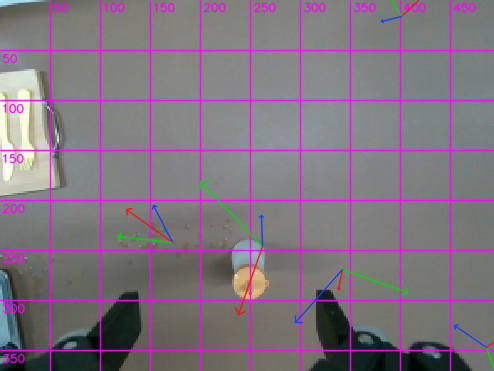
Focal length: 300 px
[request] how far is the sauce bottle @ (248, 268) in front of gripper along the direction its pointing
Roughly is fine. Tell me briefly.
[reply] I'd say 0.29m.
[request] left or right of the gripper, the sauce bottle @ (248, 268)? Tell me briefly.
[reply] Right, no doubt.
